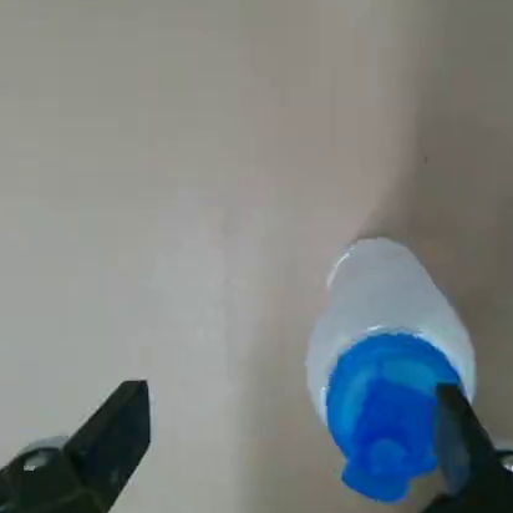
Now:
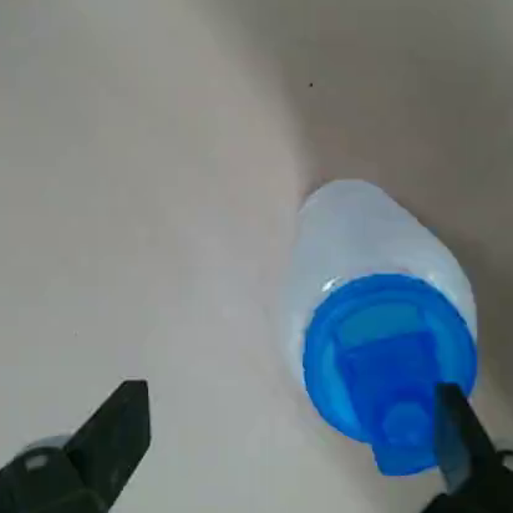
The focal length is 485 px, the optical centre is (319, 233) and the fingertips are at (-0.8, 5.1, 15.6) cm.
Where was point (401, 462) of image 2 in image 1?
[376, 487]
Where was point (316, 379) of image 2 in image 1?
[337, 399]
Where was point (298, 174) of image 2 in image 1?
[370, 216]
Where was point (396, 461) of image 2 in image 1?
[372, 485]
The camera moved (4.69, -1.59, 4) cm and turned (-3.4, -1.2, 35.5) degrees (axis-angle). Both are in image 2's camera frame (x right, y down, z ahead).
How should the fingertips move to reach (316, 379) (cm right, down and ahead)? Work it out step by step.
Match in image 1: (337, 399)
Lens distortion: small
Corrected for the turn = (337, 399) rotated by (3.4, 1.2, -35.5) degrees = (429, 326)
Parallax in x = 429 - 316 = 113 px
Pixels from centre = 429 - 319 = 110 px
Depth = (focal length × move right - pixels from centre × move ahead) / parallax = (485 × 4.69 - 110 × 4) / 113 = (2274.65 - 440) / 113 = 1834.65 / 113 = 16.2 cm
Right of the camera = (x - centre x) × depth / focal length = (316 - 319) × 16.2 / 485 = -0.1 cm
Down from the camera = (y - centre y) × depth / focal length = (379 - 233) × 16.2 / 485 = 4.9 cm
From the fingertips = (right, down, depth) - fingertips = (-0.1, 4.9, 16.2) - (-0.8, 5.1, 15.6) = (0.7, -0.2, 0.6) cm
If I closed now, would that point be between the fingertips? maybe
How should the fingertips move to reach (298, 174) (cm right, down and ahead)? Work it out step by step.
Match in image 1: (370, 216)
Lens distortion: small
Corrected for the turn = (370, 216) rotated by (3.4, 1.2, -35.5) degrees = (352, 159)
Parallax in x = 352 - 298 = 54 px
Pixels from centre = 352 - 319 = 33 px
Depth = (focal length × move right - pixels from centre × move ahead) / parallax = (485 × 4.69 - 33 × 4) / 54 = (2274.65 - 132) / 54 = 2142.65 / 54 = 39.7 cm
Right of the camera = (x - centre x) × depth / focal length = (298 - 319) × 39.7 / 485 = -1.7 cm
Down from the camera = (y - centre y) × depth / focal length = (174 - 233) × 39.7 / 485 = -4.8 cm
From the fingertips = (right, down, depth) - fingertips = (-1.7, -4.8, 39.7) - (-0.8, 5.1, 15.6) = (-0.9, -9.9, 24.1) cm
If I closed now, would that point be between the fingertips? no
